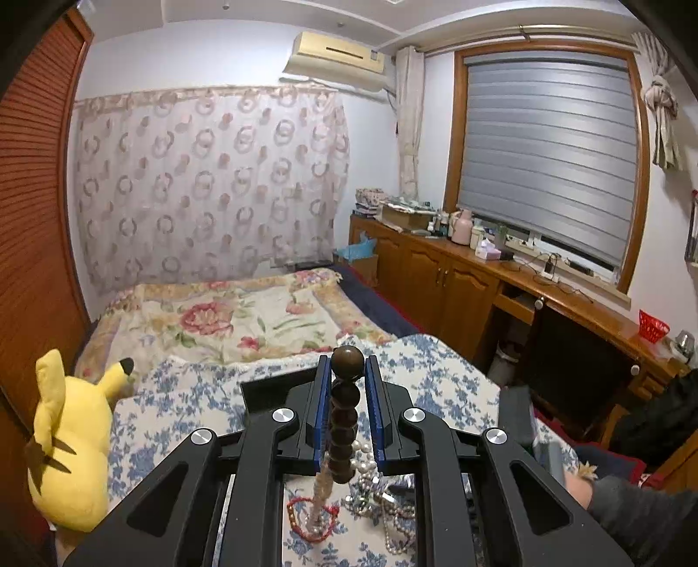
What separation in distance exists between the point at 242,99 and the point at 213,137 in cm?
37.1

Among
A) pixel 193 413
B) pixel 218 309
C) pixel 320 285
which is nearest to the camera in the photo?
pixel 193 413

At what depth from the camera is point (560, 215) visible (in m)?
1.24

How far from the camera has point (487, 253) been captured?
1.42 m

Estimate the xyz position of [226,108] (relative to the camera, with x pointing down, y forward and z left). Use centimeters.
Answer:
(-139.8, 147.8, 90.7)

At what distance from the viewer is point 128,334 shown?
2.665 ft

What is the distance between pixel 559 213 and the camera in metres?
1.24

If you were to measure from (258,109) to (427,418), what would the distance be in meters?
2.24

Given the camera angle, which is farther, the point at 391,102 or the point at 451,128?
the point at 391,102

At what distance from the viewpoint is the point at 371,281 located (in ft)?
7.05

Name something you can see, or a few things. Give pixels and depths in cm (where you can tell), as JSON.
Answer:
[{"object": "bed", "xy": [236, 314], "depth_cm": 113.7}, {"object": "yellow plush toy", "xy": [70, 440]}]

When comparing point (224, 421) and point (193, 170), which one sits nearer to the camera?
point (224, 421)

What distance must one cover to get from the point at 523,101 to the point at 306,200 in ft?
6.28

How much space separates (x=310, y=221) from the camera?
2220 millimetres

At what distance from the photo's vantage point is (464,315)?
1.51 meters

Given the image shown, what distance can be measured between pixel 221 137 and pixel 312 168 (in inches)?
31.18

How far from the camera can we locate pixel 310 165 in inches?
78.87

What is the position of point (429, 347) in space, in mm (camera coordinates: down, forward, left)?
(113, 569, -179)
